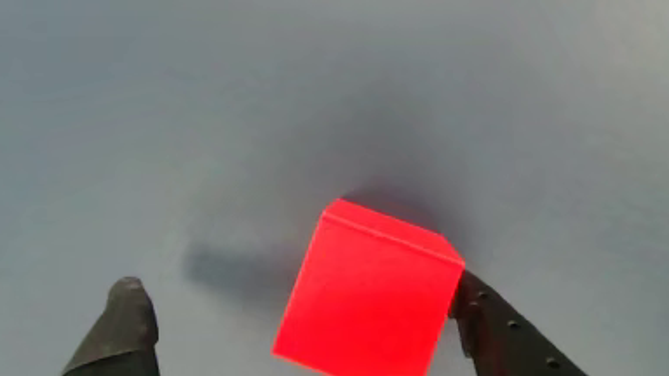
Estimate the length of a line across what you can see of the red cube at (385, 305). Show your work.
Actual span ≈ 3.9 cm
Edges: (298, 273), (443, 327)
Apparent span = √((443 - 298)² + (327 - 273)²) = 155 px
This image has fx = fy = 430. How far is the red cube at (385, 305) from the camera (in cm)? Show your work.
Distance from the camera = focal length · actual span / apparent span = 430 · 3.9 / 155 = 10.8 cm
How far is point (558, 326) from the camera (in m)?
0.14
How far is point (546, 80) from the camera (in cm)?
14.4
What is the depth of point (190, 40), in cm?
13.8
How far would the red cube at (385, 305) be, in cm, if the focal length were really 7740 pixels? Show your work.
Distance from the camera = focal length · actual span / apparent span = 7740 · 3.9 / 155 = 194.7 cm
